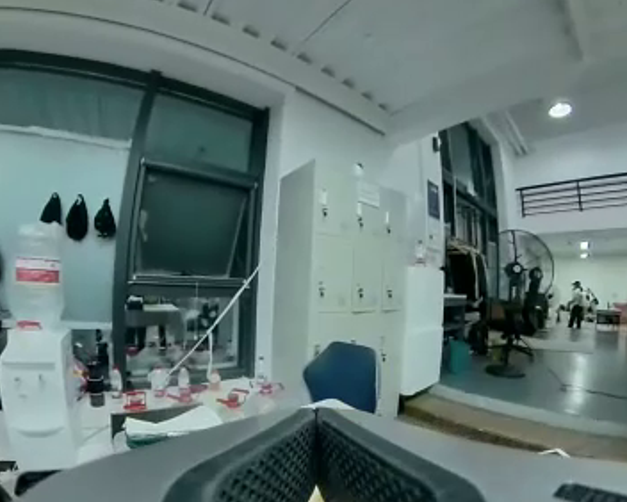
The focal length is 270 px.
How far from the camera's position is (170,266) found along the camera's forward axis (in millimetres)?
2083

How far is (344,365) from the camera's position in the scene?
4.717 ft

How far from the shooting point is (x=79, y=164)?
1620 mm

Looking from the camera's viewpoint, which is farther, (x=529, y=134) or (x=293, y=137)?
(x=529, y=134)

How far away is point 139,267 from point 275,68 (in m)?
2.051

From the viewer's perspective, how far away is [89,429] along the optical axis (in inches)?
43.52

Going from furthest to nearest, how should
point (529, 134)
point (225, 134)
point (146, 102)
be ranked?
point (529, 134) > point (225, 134) > point (146, 102)

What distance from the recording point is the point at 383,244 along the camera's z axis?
2128mm

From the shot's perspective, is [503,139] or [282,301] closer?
[282,301]

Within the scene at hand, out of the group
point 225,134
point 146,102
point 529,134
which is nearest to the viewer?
point 146,102

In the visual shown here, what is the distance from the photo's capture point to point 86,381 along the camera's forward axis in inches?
52.38

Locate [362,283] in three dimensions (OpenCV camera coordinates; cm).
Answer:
(36.0, 23.9, 194.1)

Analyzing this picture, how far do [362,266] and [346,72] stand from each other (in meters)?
1.976

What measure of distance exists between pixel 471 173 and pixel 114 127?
6.553 meters

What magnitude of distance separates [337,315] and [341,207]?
2.476 feet

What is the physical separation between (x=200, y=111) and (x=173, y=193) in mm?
861

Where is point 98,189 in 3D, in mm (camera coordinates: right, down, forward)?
(-1599, -491, 1704)

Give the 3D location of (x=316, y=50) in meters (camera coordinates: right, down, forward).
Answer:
(0.022, -1.839, 2.193)

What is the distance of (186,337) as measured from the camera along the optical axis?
6.798 feet

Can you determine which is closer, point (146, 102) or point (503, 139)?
point (146, 102)

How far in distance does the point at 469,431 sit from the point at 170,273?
8.984 ft

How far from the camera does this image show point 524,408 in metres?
1.650

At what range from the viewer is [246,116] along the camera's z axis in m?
2.534
